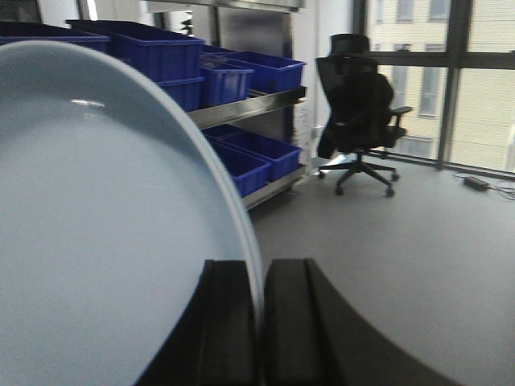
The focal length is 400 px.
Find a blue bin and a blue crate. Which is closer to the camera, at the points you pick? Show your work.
Blue bin: pixel (282, 154), depth ~ 266.5 cm
Blue crate: pixel (166, 55), depth ~ 158.9 cm
Depths: 158.9 < 266.5
Closer to the camera: blue crate
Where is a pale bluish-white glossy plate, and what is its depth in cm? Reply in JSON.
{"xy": [118, 199], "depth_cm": 16.3}
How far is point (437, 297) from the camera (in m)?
1.763
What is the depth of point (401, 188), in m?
2.940
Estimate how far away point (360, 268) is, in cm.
197.5
